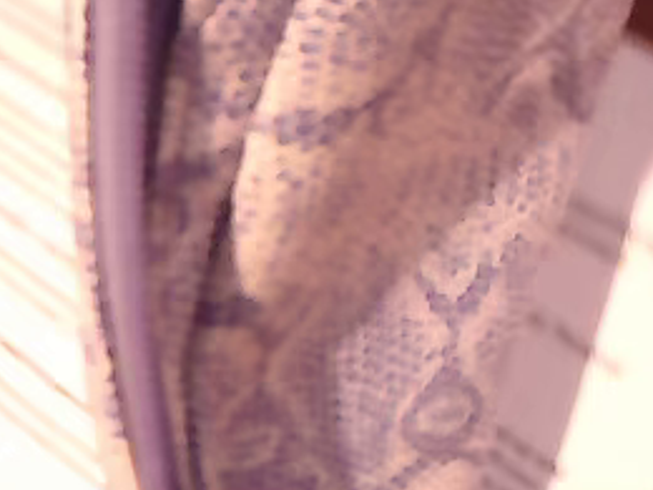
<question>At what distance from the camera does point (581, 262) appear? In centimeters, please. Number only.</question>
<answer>21.7</answer>
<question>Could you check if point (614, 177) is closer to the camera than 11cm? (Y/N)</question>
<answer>N.</answer>
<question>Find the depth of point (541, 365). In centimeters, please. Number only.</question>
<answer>21.8</answer>
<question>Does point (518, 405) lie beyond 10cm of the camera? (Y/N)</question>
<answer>Y.</answer>
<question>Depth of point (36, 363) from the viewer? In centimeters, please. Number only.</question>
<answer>25.4</answer>
